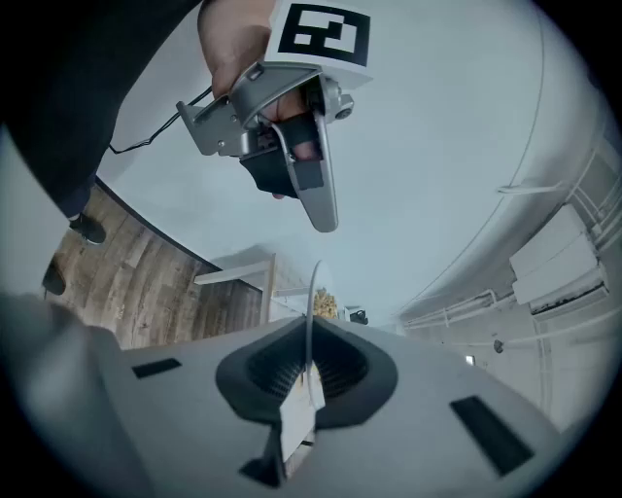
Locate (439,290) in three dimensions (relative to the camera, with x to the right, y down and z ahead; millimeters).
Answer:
(2402, 811, 2160)

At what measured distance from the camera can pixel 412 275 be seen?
1377 millimetres

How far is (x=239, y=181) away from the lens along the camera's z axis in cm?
49.3

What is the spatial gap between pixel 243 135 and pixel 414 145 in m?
0.583

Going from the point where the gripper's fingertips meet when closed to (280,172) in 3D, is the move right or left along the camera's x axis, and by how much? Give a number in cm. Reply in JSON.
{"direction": "left", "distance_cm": 2.6}

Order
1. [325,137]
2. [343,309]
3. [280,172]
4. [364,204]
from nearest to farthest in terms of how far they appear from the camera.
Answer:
1. [325,137]
2. [280,172]
3. [364,204]
4. [343,309]

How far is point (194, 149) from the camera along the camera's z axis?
1.204 ft

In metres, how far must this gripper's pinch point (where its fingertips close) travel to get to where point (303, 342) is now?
0.020

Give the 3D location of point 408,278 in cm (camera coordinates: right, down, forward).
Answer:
(108.7, 35.4, 144.1)

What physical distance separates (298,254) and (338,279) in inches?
22.84

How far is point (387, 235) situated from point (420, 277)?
112.7cm

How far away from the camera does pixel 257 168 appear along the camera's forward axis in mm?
151

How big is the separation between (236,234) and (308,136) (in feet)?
2.495

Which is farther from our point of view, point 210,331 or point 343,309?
point 210,331

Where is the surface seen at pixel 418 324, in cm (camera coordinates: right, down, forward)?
(323.1, 233.5, 353.3)

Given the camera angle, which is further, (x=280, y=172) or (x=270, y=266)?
(x=270, y=266)

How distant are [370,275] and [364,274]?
0.245 ft

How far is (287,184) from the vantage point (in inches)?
5.99

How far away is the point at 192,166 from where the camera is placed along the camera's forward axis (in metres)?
0.416

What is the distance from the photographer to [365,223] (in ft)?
2.360

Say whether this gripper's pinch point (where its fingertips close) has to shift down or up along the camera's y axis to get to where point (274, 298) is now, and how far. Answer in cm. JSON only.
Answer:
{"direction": "down", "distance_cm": 15.0}

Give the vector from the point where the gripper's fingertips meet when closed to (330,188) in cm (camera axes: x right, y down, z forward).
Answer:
(2.4, -10.2, 1.1)

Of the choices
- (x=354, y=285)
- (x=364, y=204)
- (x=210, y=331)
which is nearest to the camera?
(x=364, y=204)

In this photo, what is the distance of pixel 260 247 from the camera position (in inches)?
33.43

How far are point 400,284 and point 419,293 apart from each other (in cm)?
99.6

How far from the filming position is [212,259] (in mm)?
964

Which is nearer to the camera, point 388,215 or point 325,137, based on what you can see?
point 325,137
